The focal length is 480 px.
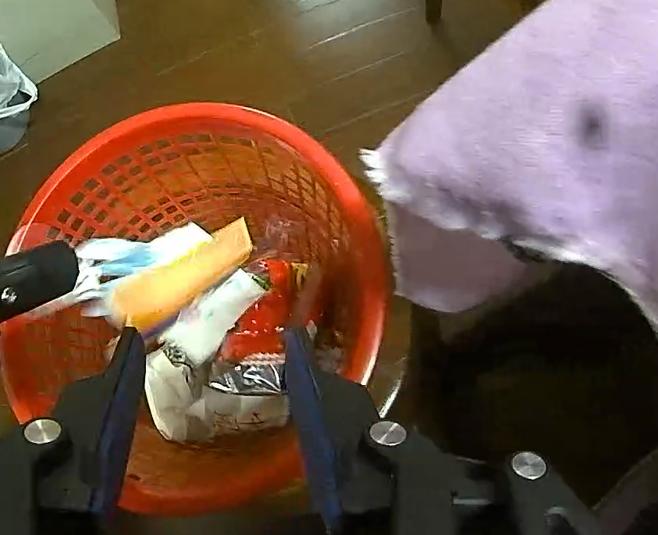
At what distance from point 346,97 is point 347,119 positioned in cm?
5.1

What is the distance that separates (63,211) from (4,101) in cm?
82.5

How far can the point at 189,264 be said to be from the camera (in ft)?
0.951

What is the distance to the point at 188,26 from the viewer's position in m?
1.004

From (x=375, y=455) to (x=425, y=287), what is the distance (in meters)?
0.127

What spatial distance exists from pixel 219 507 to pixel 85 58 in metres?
1.170

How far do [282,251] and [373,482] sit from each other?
26.0 centimetres

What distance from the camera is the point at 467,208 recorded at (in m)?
0.094

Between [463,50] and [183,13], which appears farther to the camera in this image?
[183,13]

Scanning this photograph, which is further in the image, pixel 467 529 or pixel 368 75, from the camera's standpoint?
pixel 368 75

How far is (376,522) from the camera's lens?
0.238 feet

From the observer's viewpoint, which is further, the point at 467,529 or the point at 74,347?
the point at 74,347

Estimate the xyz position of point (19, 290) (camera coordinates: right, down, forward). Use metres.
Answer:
(-0.087, 0.008, 0.117)

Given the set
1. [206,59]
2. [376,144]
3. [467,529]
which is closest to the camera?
[467,529]

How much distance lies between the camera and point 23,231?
0.760 ft

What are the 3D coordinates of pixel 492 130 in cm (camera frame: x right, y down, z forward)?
(3.2, -2.5, 8.6)

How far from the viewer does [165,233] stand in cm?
32.6

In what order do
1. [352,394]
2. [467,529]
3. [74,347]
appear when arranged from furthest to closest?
[74,347] > [352,394] > [467,529]

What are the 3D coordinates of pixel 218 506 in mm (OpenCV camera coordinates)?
(-42, 105, 188)

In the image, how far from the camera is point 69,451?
0.072 metres

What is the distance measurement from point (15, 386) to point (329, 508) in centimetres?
20.7

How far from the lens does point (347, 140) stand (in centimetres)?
86.2

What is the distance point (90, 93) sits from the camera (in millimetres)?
966
